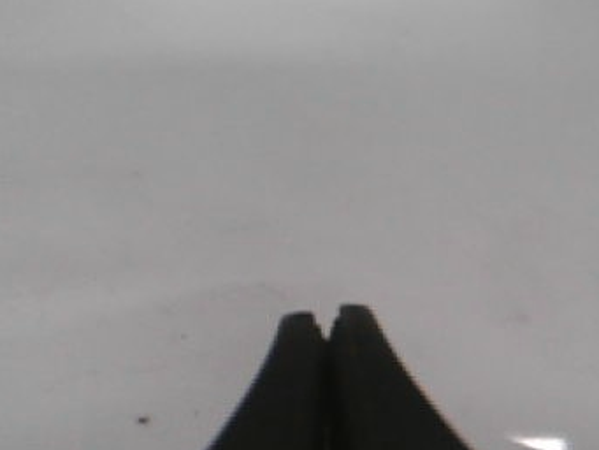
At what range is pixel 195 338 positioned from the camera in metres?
0.156

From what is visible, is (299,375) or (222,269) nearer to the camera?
(299,375)

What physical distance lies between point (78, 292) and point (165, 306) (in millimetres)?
16

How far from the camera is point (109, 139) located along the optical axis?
15.7cm

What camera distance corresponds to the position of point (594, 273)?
14.9cm

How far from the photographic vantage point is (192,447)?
0.153 metres

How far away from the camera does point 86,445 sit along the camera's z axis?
154mm

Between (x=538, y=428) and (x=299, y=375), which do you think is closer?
(x=299, y=375)

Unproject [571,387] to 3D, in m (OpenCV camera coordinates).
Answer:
(0.046, 0.027, 0.148)

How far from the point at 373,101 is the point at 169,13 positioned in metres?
0.041

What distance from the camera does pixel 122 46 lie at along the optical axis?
15.7 centimetres

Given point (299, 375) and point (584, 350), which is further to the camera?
point (584, 350)

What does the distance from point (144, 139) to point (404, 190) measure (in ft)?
0.157

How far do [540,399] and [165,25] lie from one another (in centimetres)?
9.3

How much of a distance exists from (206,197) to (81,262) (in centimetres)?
2.5

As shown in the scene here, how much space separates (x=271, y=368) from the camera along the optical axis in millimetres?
99

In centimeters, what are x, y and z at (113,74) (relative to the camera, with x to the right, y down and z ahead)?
(-3.4, -2.7, 15.7)

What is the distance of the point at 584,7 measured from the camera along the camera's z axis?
0.152m

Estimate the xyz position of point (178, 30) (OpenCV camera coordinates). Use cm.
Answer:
(-2.2, -3.6, 15.6)

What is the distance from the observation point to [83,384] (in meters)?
0.156
